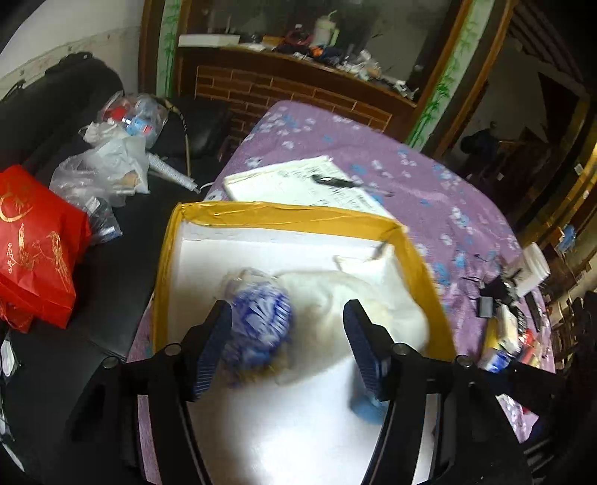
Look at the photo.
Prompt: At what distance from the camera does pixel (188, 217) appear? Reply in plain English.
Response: 165 mm or so.

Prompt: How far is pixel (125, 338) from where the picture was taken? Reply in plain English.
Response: Close to 384 mm.

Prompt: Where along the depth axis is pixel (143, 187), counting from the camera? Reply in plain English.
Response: Somewhere near 620 mm.

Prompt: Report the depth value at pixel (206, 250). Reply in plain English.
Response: Looks like 184 mm.

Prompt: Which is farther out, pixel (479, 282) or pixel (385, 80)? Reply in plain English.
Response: I think pixel (385, 80).

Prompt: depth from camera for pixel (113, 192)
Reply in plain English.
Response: Its depth is about 528 mm.

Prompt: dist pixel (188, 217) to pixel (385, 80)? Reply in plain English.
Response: It comes to 1139 mm.

